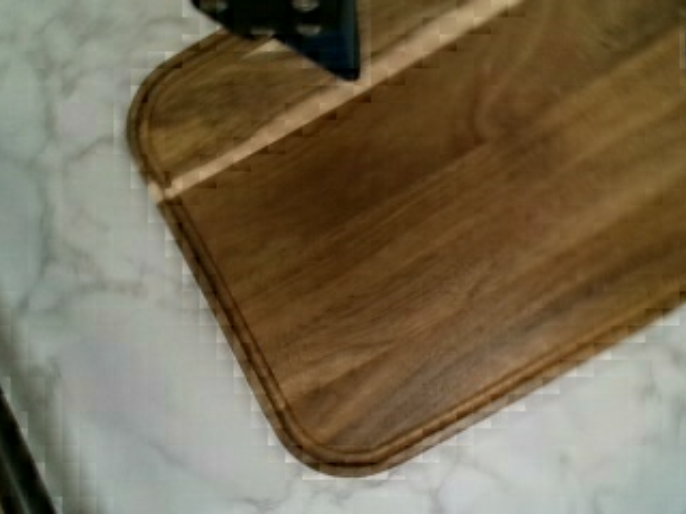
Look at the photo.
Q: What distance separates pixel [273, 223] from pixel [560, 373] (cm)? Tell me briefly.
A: About 20.8 cm, straight-line.
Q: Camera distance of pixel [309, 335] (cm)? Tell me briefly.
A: Around 42.6 cm.
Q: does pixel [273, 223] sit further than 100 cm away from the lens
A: no
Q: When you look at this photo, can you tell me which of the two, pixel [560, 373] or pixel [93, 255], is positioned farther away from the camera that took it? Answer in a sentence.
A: I'd go with pixel [93, 255].
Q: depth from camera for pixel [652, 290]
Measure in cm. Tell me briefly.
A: 40.9 cm or so.
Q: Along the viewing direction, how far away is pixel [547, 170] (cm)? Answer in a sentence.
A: That's 42.5 cm.
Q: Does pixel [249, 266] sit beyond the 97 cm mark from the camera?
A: no
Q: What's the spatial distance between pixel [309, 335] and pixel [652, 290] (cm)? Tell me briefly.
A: Best guess: 22.0 cm.
